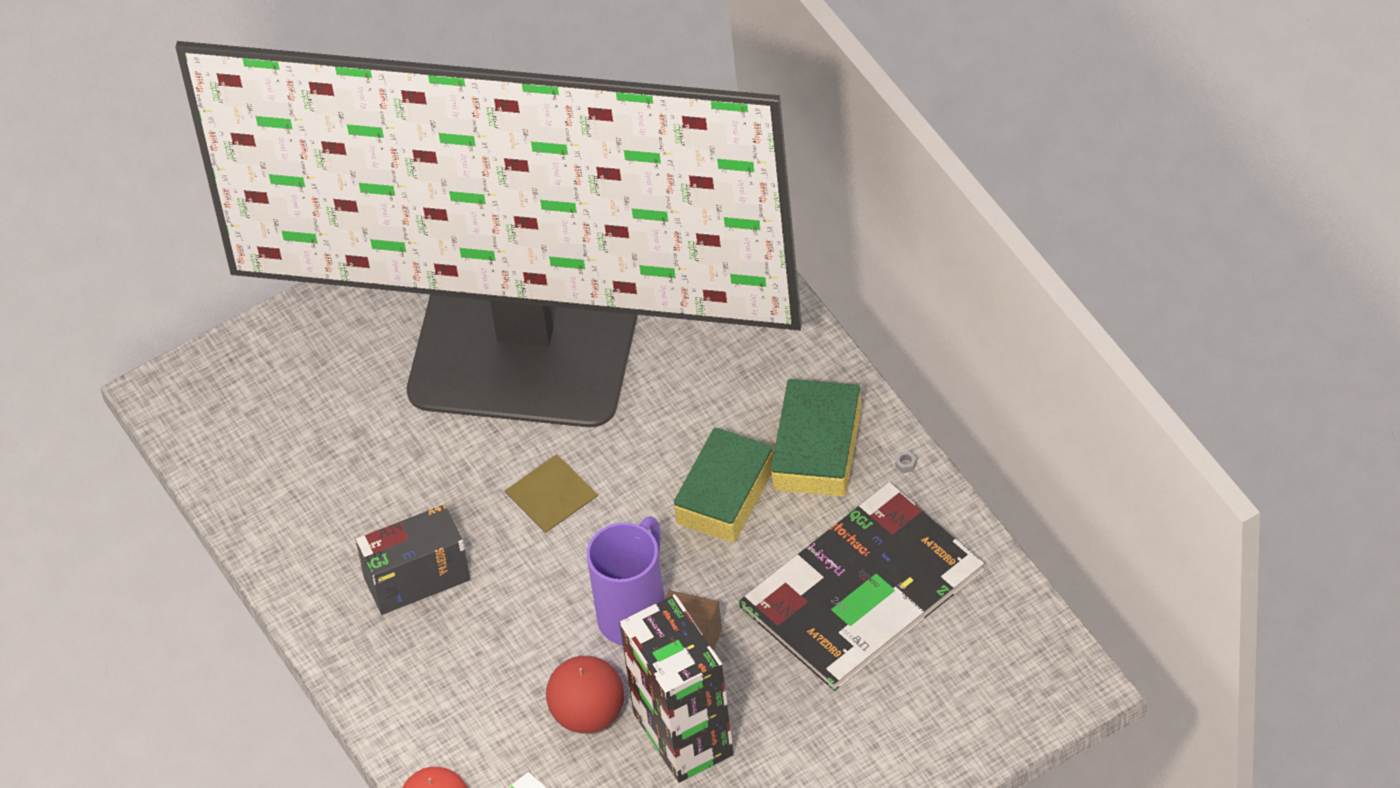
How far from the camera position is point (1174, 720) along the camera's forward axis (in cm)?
530.2

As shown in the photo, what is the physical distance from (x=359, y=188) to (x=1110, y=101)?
1696mm

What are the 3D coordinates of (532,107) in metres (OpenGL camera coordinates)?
(-0.162, 0.277, -4.963)

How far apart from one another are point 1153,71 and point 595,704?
188.9 centimetres

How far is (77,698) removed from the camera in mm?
6149

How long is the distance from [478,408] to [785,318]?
33.8 centimetres

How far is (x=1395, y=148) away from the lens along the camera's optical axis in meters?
6.491

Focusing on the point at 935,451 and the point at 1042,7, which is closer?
the point at 935,451

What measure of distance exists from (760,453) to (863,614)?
208 mm

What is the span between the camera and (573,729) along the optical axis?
16.416ft

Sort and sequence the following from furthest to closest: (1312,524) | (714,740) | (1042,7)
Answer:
(1042,7) > (1312,524) > (714,740)

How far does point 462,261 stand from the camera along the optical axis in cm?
519.0

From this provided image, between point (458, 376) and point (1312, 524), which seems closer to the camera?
point (458, 376)

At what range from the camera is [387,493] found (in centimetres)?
522.1

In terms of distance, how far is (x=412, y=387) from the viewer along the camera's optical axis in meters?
5.284

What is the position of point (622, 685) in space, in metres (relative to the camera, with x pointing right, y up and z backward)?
(-0.076, -0.284, -5.013)

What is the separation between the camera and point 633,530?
504.1 centimetres
